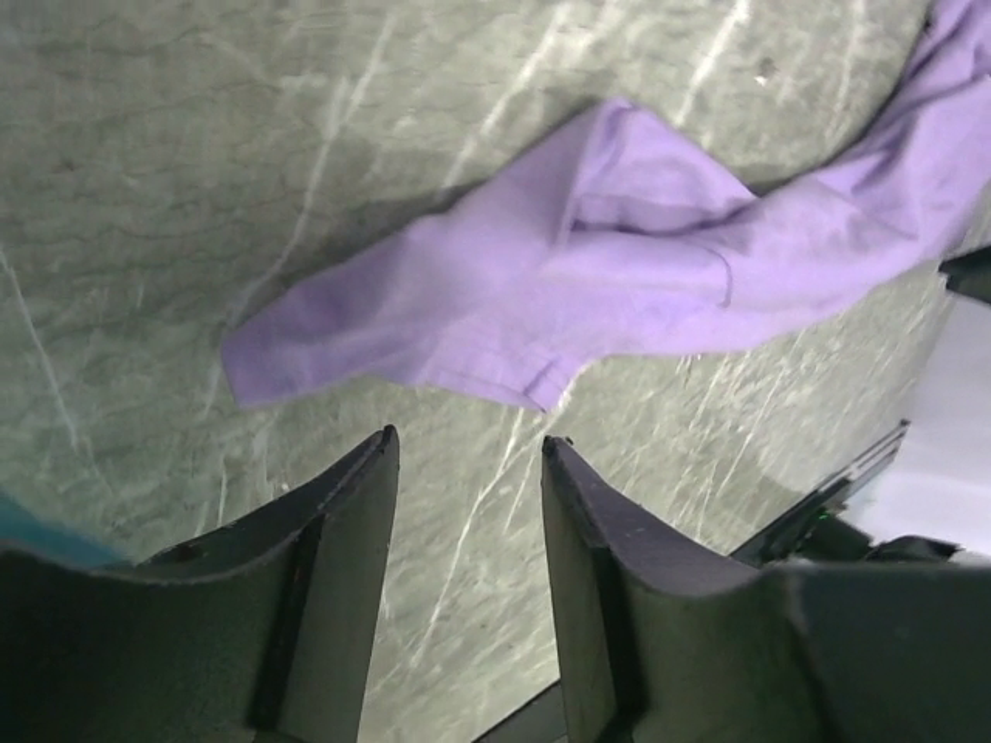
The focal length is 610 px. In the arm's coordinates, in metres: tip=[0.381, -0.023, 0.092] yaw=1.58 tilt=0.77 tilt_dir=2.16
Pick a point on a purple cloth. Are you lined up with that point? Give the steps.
Purple cloth: pixel (613, 240)
Where the gripper would land if lowered straight down: (370, 372)
Gap right in the picture ~ 0.100 m
Gap up in the picture ~ 0.024 m
Picture right, in the arm's axes = (cos(yaw), sin(yaw)) = (cos(1.58), sin(1.58)) = (-0.009, 1.000)
Picture up, in the arm's axes = (-sin(yaw), cos(yaw)) = (-1.000, -0.009)
Move = gap right * picture right + gap up * picture up = 0.100 * (-0.009, 1.000) + 0.024 * (-1.000, -0.009) = (-0.025, 0.100) m
Target = tip + move = (0.381, -0.023) + (-0.025, 0.100) = (0.356, 0.077) m
Length of the move = sqrt((-0.025)**2 + 0.100**2) = 0.103 m
Lined up (within 0.02 m)? 0.103 >= 0.02, so no
